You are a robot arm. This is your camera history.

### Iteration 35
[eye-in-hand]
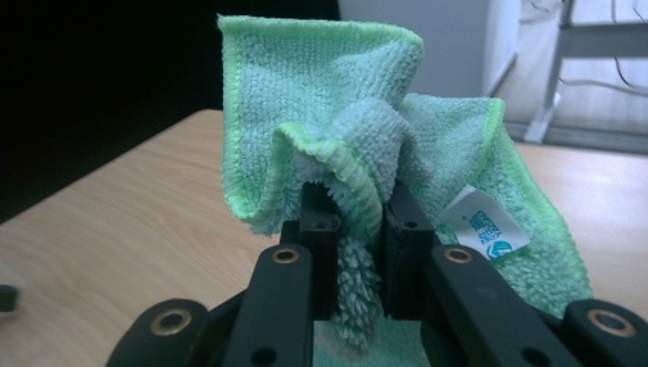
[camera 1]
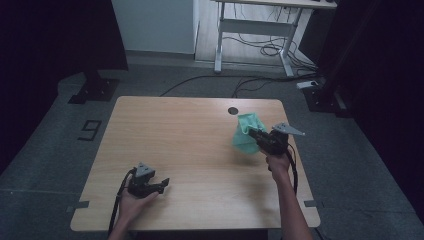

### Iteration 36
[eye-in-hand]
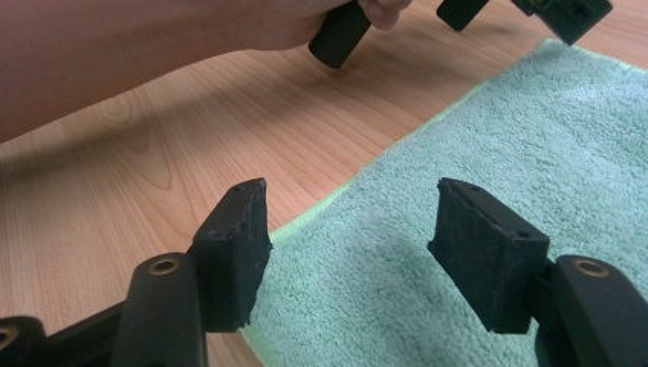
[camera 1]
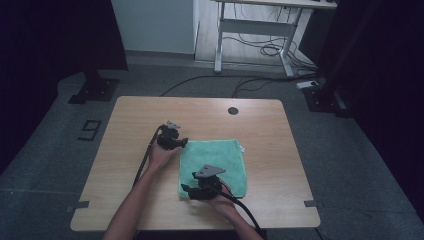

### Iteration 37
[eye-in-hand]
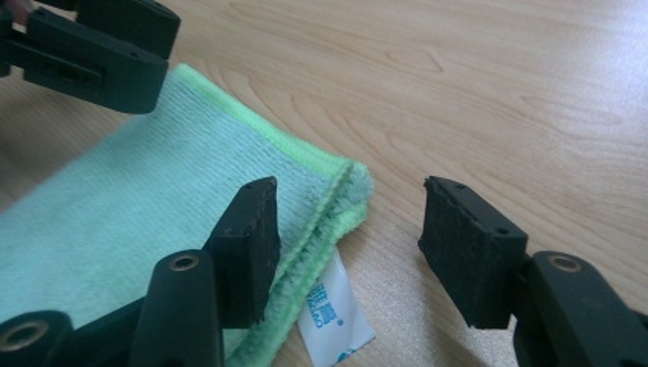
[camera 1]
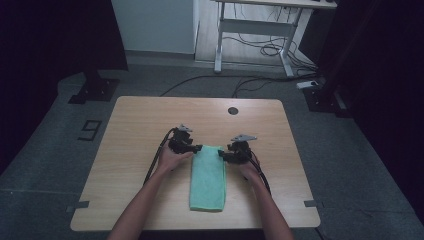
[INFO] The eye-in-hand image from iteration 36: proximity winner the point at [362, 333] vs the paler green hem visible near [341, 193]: point at [362, 333]
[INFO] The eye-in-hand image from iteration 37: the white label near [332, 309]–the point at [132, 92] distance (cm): 10.5
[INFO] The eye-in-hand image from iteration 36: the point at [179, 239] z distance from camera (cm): 15.5
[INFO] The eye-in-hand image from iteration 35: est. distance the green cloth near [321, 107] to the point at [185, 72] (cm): 114.2
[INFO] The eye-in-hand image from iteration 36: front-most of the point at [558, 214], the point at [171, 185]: point at [558, 214]
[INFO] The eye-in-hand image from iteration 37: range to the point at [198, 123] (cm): 13.5
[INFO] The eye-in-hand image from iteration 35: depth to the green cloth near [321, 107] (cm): 9.6
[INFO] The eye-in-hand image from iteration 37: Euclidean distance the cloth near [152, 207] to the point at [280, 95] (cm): 8.3
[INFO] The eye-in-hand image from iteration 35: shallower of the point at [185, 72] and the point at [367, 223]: point at [367, 223]
